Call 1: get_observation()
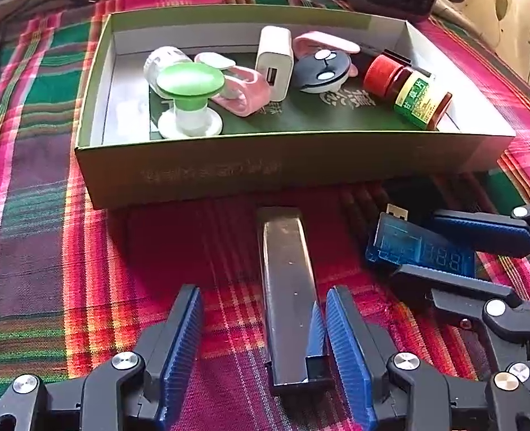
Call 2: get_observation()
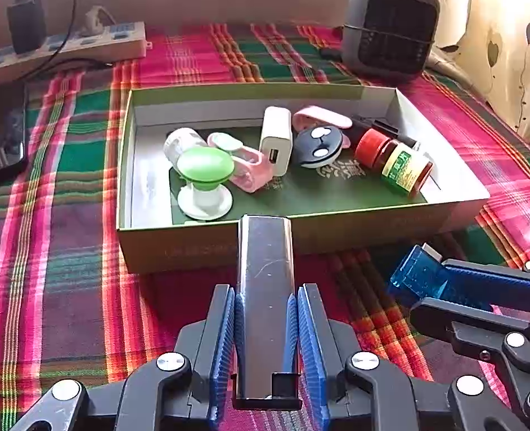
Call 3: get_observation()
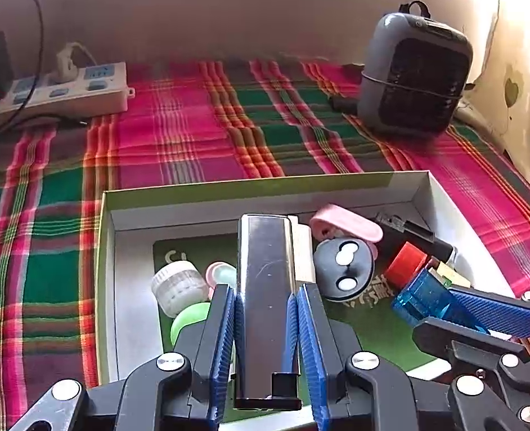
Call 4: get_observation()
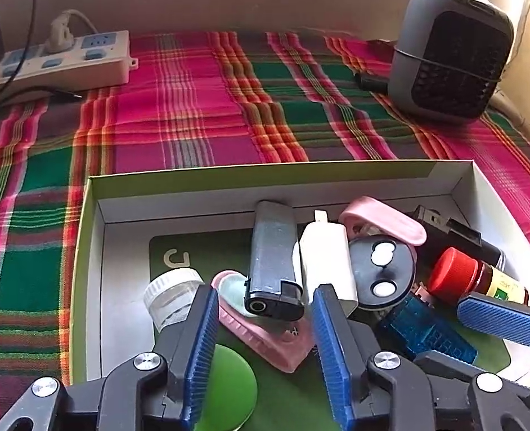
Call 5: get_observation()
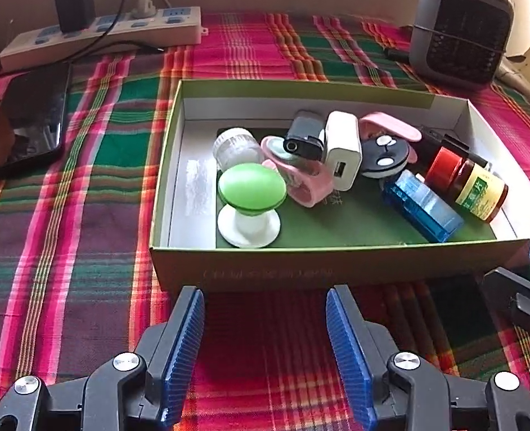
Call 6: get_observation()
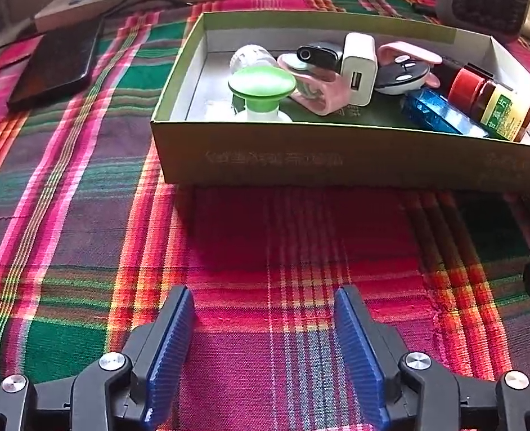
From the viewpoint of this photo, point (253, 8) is 0.32 m away.
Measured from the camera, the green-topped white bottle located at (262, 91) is 0.15 m away.
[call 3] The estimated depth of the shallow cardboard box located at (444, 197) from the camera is 0.24 m.
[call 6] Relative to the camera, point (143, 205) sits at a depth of 0.16 m.
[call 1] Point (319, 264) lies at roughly 0.14 m from the camera.
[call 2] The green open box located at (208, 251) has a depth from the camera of 0.17 m.
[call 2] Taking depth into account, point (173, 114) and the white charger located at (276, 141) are 0.10 m apart.
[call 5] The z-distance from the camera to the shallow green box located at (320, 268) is 0.15 m.
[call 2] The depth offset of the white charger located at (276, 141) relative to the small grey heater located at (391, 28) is -0.13 m.
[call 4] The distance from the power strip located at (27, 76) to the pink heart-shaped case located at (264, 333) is 0.28 m.
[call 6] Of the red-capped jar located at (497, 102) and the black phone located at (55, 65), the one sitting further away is the black phone.
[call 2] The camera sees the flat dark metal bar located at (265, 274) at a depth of 0.13 m.
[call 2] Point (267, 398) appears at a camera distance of 0.10 m.
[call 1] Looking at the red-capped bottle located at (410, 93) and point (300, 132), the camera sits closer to point (300, 132).
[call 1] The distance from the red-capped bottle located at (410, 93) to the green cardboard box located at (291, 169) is 0.11 m.
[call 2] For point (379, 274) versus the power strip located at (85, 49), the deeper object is the power strip located at (85, 49).
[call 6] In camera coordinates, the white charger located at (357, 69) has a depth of 0.18 m.
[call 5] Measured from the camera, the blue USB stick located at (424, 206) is 0.19 m away.
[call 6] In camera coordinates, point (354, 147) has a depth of 0.14 m.
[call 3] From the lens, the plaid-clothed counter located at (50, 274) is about 0.18 m away.
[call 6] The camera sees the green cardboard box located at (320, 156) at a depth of 0.14 m.
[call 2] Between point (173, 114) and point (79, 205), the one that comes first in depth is point (79, 205).
